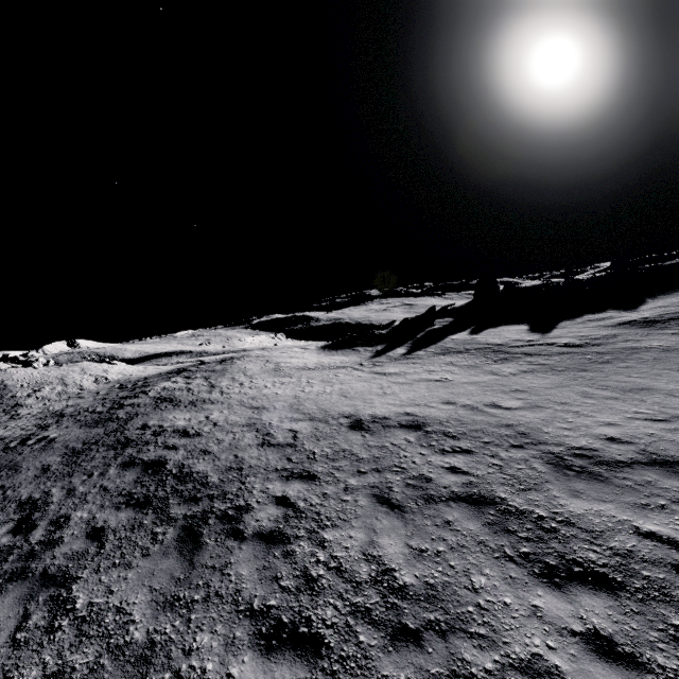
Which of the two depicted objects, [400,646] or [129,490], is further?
[129,490]

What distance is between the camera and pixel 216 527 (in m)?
7.14

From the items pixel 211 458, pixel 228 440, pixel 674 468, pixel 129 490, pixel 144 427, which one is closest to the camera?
pixel 674 468

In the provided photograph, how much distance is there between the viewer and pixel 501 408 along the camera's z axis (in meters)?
11.6

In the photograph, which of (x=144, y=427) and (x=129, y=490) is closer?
(x=129, y=490)

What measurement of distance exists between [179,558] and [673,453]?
10567mm

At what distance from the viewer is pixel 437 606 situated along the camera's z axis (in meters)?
4.81

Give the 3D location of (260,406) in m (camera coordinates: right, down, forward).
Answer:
(-3.53, 3.01, 15.16)

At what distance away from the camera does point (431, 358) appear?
22.9 m

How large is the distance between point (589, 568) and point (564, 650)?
148 centimetres

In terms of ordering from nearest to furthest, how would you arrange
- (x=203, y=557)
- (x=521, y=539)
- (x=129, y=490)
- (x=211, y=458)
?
(x=521, y=539)
(x=203, y=557)
(x=129, y=490)
(x=211, y=458)

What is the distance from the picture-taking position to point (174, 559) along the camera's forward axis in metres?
6.42

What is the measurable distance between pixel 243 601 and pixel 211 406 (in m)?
11.5

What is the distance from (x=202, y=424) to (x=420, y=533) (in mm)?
10114

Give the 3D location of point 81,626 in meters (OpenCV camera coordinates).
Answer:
(-4.03, 4.48, 5.30)

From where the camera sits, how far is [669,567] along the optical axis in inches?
191

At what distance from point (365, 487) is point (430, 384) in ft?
29.4

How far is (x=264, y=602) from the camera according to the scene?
5.29m

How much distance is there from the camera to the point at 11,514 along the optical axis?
8750 millimetres

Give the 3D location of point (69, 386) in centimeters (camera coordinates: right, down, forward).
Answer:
(-2365, 413, 2973)

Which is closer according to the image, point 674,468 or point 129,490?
point 674,468

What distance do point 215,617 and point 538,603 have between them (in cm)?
466

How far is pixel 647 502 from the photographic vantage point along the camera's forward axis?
616 centimetres
